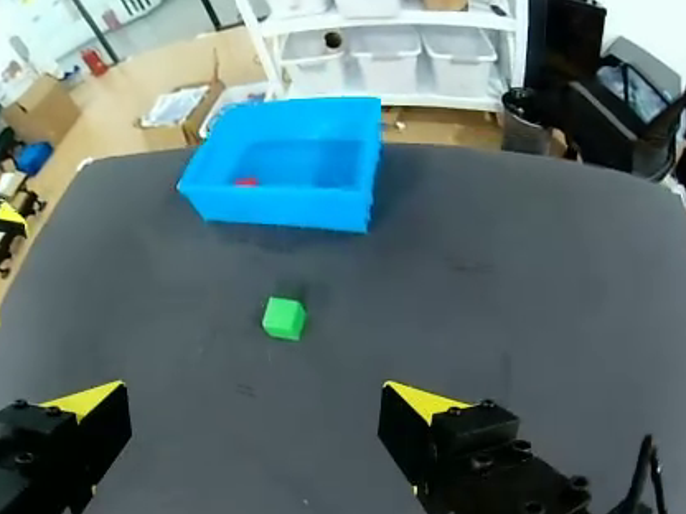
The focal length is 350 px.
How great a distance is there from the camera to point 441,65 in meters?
1.251

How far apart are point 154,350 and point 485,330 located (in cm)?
35.1

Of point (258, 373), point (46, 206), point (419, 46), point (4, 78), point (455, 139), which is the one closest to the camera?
point (258, 373)

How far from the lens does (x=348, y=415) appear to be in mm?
288

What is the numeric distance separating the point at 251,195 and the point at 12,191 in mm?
2847

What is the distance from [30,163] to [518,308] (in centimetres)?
330.1

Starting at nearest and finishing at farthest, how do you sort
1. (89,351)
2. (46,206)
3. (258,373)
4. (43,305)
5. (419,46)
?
(258,373), (89,351), (43,305), (419,46), (46,206)

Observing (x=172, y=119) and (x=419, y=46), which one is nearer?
(x=419, y=46)

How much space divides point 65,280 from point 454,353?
21.42 inches

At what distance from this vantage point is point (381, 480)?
0.831ft

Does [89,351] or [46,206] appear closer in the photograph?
[89,351]

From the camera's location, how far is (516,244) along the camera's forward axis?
1.155 ft

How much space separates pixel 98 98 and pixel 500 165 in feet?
11.648

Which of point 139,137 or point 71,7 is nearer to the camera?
point 139,137

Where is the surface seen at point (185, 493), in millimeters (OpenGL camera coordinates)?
(-140, -232, -255)

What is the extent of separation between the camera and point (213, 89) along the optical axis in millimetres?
1599

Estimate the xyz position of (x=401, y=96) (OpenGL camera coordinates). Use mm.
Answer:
(287, 704, -1424)

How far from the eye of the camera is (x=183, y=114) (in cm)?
147.4

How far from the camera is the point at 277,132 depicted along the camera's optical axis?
47.4 cm

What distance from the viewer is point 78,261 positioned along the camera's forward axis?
431 millimetres

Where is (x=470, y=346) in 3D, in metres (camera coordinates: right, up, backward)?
(0.123, -0.081, -0.305)

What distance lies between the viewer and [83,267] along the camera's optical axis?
1.384 feet

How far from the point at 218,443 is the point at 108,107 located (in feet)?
10.141
